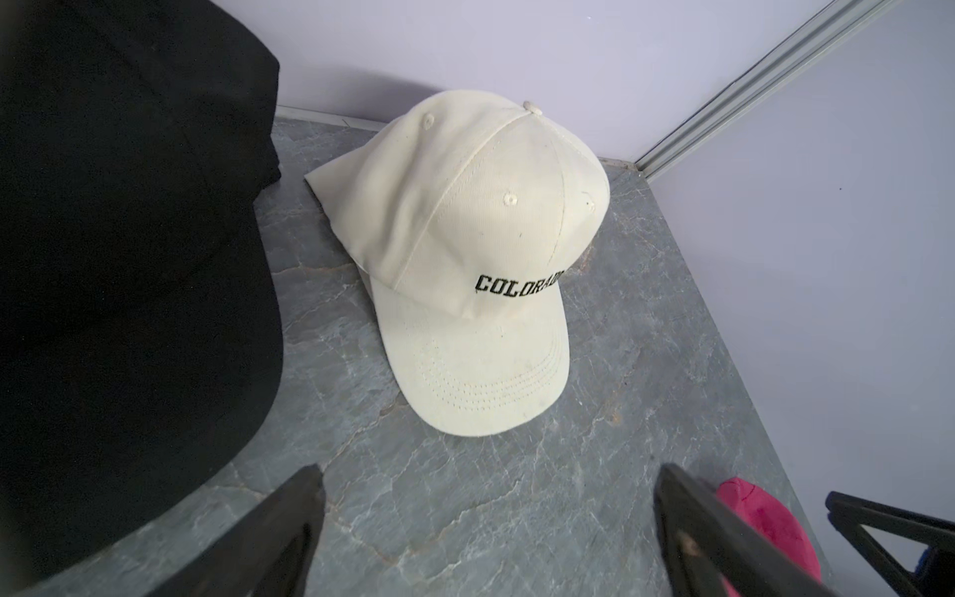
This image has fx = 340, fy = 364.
(1) If the brim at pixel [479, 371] stays put, does the black cap at pixel [141, 326] need a nudge closer to the camera or farther from the camera to meet it?
Solution: Farther.
(2) What horizontal direction, left or right, takes the black cap at pixel [141, 326] to the lettered cream cap at pixel [465, 206] in this picture?
Solution: Right.
(3) Which way, left or right, should the black cap at pixel [141, 326] be dragged across the image to reach the brim?
Solution: Right.
(4) At a 10 centimetres opening, is the lettered cream cap at pixel [465, 206] narrow enough for the gripper fingers? (yes/no)
Solution: No.
(5) Using the brim as the origin, is the lettered cream cap at pixel [465, 206] up or down along the image's vertical axis?
Solution: Up.
